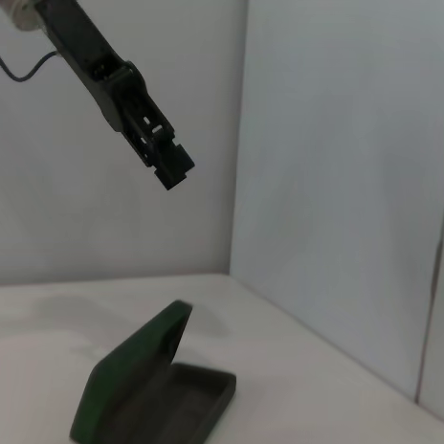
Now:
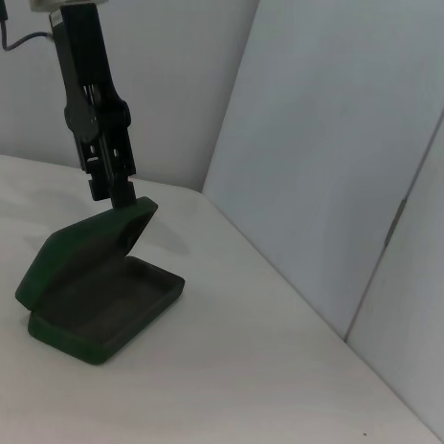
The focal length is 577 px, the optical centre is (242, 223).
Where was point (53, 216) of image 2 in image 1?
[88, 336]
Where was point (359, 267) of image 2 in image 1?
[411, 321]
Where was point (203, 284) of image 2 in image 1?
[254, 373]
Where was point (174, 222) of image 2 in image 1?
[209, 312]
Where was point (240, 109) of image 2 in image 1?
[249, 184]
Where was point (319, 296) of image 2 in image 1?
[376, 359]
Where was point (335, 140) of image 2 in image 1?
[352, 196]
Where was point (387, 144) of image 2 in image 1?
[407, 190]
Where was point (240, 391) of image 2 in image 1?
out of view
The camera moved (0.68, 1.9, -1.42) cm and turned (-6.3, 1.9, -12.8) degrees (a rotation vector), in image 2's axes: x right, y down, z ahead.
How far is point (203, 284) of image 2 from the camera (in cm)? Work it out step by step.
Match in image 1: (254, 373)
Lens distortion: small
Without the rotation = (254, 373) rotated by (6.3, -1.9, 12.8) degrees = (209, 304)
Disparity in y = 304 - 284 = 20 px
Pixels from centre = 304 - 223 = 81 px
Depth = (focal length · move down - pixels from centre · move ahead) / disparity = (577 · 1.9 - 81 · (-1.42)) / 20 = (1096.3 - (-115.02)) / 20 = 1211.32 / 20 = 60.6 cm
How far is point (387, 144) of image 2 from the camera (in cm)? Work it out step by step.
Match in image 1: (407, 190)
Lens distortion: small
Without the rotation = (407, 190) rotated by (6.3, -1.9, 12.8) degrees = (398, 162)
Disparity in y = 162 - 144 = 18 px
Pixels from centre = 162 - 223 = -61 px
Depth = (focal length · move down - pixels from centre · move ahead) / disparity = (577 · 1.9 - (-61) · (-1.42)) / 18 = (1096.3 - 86.62) / 18 = 1009.68 / 18 = 56.1 cm
